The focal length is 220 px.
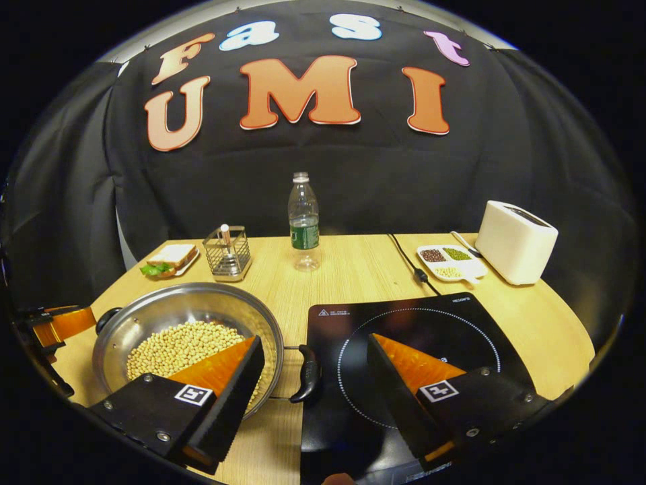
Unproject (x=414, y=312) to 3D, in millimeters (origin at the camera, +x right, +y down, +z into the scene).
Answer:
(125, 107, 260)

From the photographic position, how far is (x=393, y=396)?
7.8 centimetres

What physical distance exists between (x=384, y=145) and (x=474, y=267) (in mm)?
443

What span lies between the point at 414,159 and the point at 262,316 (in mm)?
622

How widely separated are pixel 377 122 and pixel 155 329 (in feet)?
2.456

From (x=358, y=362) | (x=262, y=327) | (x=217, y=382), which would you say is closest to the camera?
(x=217, y=382)

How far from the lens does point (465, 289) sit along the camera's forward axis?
35.5cm

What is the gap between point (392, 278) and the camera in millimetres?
417

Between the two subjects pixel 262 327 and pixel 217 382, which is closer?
pixel 217 382

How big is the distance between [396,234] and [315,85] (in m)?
0.588

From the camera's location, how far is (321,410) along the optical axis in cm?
14.1

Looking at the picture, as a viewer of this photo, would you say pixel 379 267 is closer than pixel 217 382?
No

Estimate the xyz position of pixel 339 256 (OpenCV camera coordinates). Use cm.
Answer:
(4.0, 3.7, 51.6)

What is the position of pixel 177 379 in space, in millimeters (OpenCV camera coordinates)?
(-72, 78, 67)

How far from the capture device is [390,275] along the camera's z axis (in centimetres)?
42.8

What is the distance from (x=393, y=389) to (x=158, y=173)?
82.7 centimetres

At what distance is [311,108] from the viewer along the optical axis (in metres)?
0.499

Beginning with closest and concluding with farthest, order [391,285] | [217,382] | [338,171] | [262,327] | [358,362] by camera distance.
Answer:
[217,382] < [358,362] < [262,327] < [391,285] < [338,171]

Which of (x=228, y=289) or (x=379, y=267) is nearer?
(x=228, y=289)

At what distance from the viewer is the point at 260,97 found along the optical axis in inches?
18.56

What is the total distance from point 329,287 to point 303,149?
1.407 feet

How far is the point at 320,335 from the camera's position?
0.236 meters

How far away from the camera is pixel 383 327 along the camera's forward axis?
242 mm
